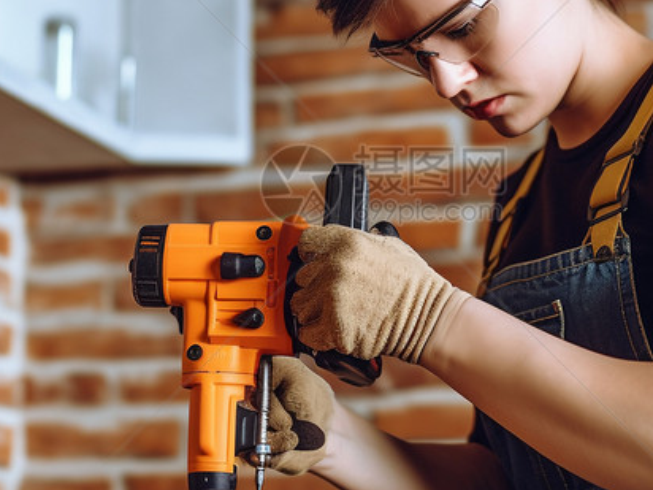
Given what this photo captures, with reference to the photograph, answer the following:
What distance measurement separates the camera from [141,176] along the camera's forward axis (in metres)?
2.14

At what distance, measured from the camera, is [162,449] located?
2.05 m

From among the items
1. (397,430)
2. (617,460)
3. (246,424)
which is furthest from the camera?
(397,430)

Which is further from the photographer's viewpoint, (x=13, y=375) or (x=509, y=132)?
(x=13, y=375)

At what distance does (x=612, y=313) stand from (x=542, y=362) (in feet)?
0.61

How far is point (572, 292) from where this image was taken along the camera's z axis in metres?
1.23

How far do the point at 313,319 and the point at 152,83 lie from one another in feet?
3.59

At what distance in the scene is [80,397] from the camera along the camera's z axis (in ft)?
6.92

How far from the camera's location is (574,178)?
1312mm

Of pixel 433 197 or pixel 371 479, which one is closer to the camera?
pixel 371 479

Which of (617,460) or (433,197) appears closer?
(617,460)

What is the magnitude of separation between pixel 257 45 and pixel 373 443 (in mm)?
933

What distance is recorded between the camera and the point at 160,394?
207 cm

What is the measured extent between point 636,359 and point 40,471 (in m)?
1.22

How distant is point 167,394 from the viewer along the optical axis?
6.77 ft

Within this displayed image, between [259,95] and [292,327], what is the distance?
102 cm

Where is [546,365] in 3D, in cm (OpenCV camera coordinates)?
(18, 10, 103)

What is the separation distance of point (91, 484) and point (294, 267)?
3.40ft

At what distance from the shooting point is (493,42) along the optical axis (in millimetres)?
1231

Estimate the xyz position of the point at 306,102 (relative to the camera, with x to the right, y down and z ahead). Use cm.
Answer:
(-3, -24, 211)

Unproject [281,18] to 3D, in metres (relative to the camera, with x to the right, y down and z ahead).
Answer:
(-0.08, -0.39, 2.16)

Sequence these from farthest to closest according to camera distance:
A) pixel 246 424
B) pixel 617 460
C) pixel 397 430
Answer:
pixel 397 430 → pixel 246 424 → pixel 617 460

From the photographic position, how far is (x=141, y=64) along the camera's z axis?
2157 millimetres
